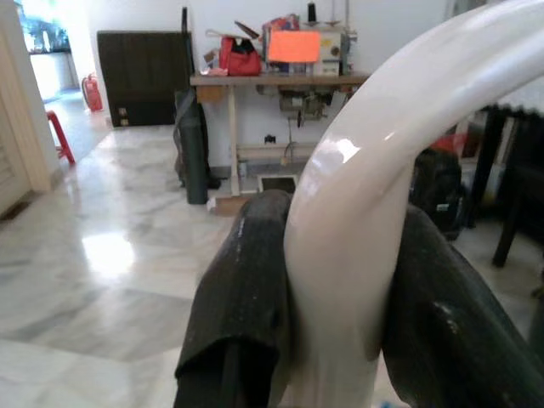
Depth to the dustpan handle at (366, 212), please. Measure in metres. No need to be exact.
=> 0.06m
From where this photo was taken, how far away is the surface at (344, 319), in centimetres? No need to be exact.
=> 6cm
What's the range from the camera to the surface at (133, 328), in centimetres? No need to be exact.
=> 103cm
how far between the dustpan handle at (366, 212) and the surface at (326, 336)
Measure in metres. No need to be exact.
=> 0.03m
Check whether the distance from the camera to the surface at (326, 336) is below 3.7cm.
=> no
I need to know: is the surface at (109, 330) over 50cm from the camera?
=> yes
